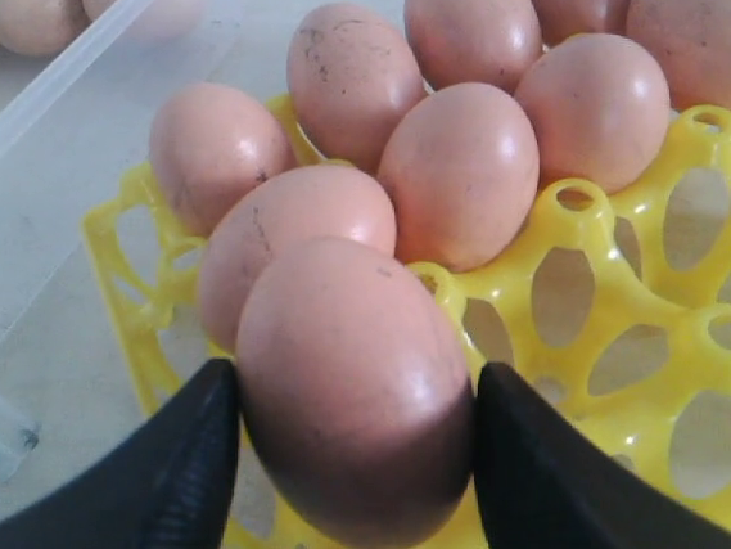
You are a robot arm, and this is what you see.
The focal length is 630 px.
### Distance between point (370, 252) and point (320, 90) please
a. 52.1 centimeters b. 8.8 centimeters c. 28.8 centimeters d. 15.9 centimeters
b

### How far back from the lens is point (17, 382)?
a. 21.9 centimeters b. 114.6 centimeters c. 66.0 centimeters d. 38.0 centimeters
a

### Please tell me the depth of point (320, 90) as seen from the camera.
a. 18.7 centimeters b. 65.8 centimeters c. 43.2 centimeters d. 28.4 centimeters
a

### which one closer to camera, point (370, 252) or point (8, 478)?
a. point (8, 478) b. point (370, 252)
b

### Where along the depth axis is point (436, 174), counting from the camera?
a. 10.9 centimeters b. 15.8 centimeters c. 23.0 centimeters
b

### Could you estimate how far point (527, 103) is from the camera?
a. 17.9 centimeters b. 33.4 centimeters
a

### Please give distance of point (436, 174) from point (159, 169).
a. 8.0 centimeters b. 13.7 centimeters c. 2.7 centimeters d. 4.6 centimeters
a

